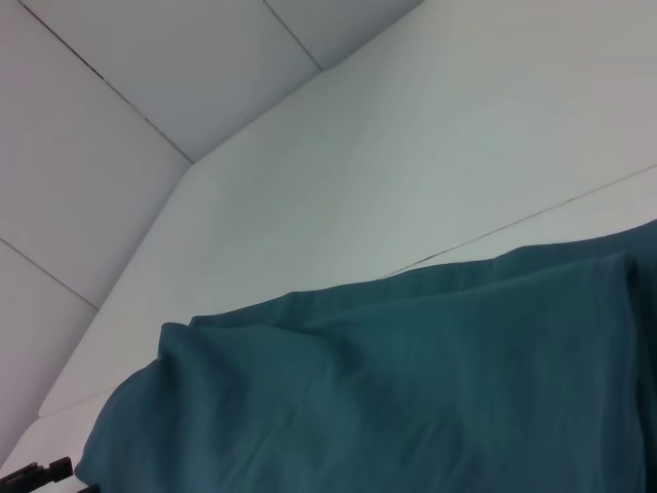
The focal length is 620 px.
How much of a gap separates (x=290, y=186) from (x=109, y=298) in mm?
431

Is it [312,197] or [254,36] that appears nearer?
[312,197]

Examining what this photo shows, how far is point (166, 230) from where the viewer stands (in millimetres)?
1081

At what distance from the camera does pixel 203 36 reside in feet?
3.510

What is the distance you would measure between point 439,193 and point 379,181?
4.33 inches

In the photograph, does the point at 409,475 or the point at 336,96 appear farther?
the point at 336,96

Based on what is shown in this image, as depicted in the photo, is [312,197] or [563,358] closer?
[563,358]

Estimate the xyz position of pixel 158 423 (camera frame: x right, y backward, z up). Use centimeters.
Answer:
(-16.9, -60.5, -16.8)

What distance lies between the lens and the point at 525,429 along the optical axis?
308mm

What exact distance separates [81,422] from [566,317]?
2.065 ft

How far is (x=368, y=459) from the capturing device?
378 millimetres

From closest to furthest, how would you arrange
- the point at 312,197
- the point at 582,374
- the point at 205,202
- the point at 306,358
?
1. the point at 582,374
2. the point at 306,358
3. the point at 312,197
4. the point at 205,202

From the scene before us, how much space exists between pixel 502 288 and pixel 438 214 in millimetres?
131

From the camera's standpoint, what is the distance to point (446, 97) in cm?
65.9

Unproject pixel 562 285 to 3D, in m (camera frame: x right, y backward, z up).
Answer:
(0.129, -0.355, -0.020)

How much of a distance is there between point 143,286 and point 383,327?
60.2cm

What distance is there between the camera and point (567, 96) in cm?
50.1

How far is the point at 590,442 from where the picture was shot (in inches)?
10.76

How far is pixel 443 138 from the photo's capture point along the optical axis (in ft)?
1.960

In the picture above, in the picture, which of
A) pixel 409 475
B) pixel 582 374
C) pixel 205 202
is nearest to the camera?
pixel 582 374

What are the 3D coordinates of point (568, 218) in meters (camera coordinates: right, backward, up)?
(0.151, -0.404, 0.020)

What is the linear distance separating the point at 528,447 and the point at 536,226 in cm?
16.7

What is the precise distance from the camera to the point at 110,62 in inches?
45.45
